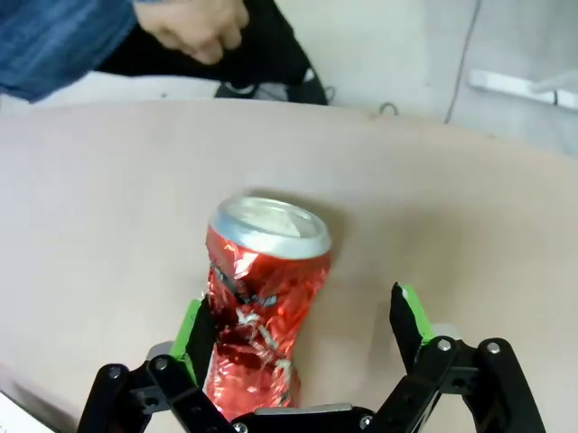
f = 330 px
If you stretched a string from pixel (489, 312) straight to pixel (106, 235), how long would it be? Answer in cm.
20.8 centimetres
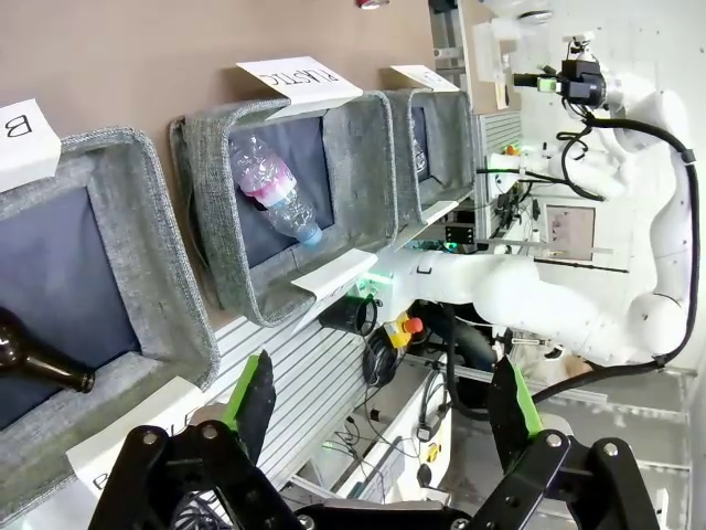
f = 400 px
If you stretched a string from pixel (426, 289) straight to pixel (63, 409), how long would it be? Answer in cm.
68.4 centimetres
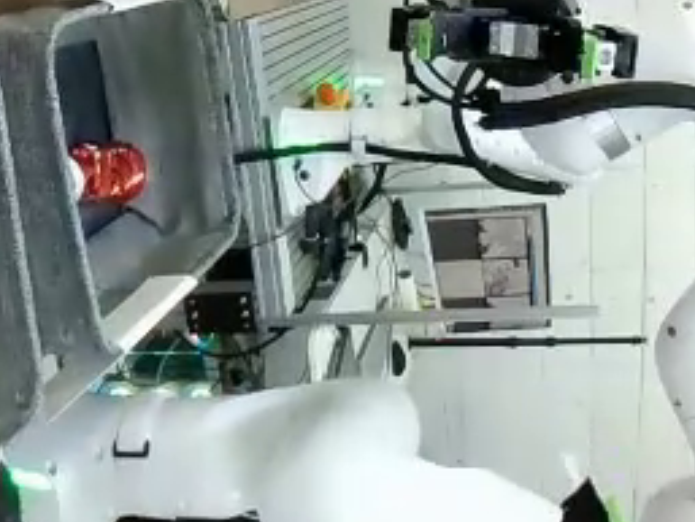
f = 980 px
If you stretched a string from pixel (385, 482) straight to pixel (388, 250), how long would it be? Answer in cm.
140.1 centimetres
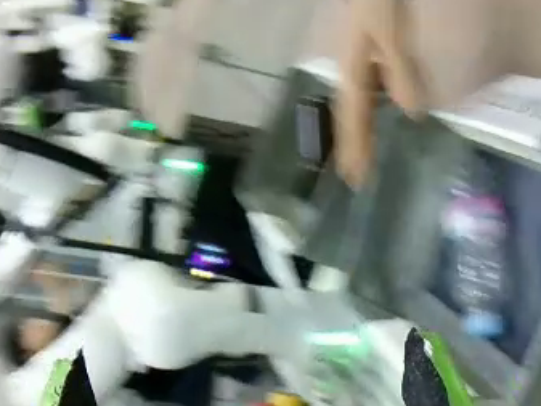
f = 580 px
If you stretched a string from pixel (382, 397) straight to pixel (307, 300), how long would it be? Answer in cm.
19.7 centimetres
